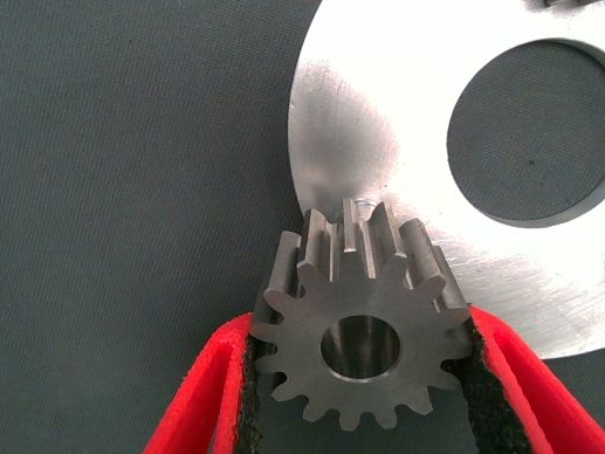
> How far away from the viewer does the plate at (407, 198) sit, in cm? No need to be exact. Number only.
13
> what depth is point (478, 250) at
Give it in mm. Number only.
132
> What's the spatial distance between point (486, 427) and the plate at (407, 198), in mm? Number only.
67
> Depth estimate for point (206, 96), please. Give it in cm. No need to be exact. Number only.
14
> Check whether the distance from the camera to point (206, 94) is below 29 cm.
Yes.
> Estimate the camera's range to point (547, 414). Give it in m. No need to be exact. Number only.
0.07
